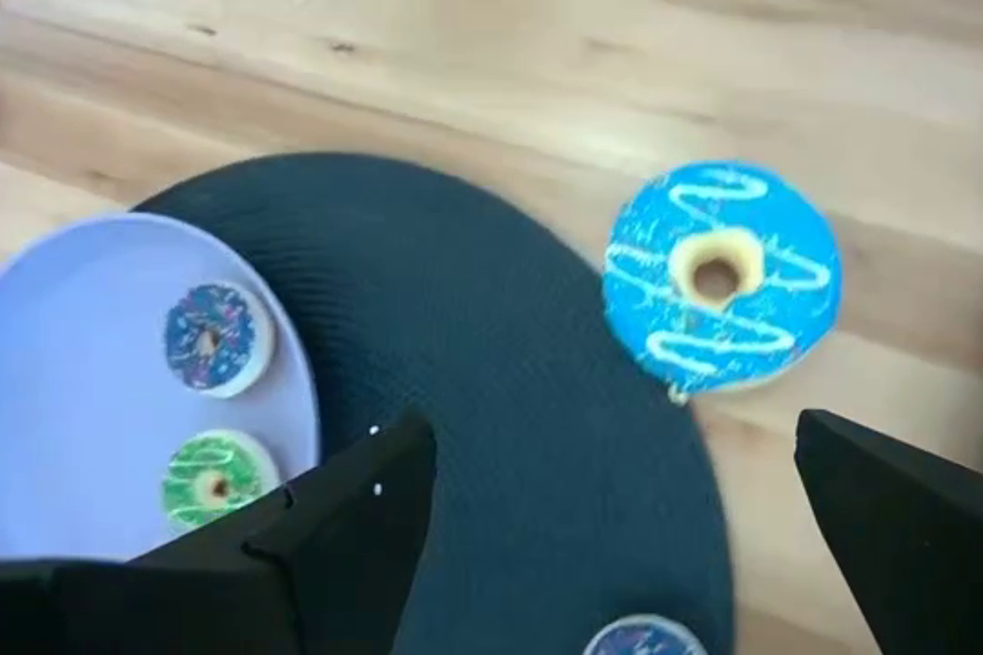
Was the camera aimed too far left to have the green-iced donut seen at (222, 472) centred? no
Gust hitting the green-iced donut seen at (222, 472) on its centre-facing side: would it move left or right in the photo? left
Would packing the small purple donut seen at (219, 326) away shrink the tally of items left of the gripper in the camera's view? yes
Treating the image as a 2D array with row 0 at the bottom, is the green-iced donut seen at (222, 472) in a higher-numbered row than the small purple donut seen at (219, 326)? no
